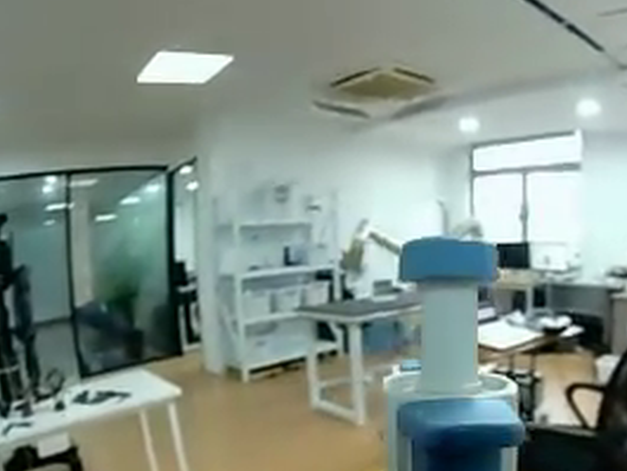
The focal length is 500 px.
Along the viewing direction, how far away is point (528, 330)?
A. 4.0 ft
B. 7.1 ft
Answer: B. 7.1 ft
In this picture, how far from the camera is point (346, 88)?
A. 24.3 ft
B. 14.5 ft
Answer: B. 14.5 ft
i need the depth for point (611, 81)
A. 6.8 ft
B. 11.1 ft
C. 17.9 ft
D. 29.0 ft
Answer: B. 11.1 ft
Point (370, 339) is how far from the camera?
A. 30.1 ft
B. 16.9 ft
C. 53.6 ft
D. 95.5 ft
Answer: B. 16.9 ft
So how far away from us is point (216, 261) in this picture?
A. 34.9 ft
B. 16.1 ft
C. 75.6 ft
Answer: B. 16.1 ft
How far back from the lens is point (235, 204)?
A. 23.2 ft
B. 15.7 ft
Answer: B. 15.7 ft
